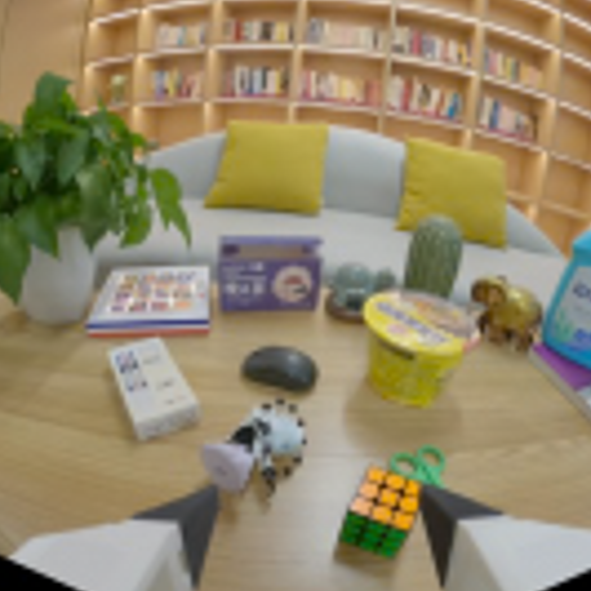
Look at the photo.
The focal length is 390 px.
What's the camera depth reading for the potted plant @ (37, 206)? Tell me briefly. Depth: 39.0 cm.
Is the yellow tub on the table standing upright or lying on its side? It is standing upright.
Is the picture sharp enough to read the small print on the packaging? No, the image is blurry and low in resolution, so the small print can't be read.
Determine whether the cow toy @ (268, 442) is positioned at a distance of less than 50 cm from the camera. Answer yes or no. Yes.
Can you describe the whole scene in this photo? A wooden table holds an assortment of items, including a leafy plant in a white vase, boxes, a computer mouse, a yellow tub, a puzzle cube and a golden elephant figurine. Behind it is a pale sofa with two yellow cushions, in front of a wall of shelves filled with books. The tips of a gripper reach in from the bottom of the view.
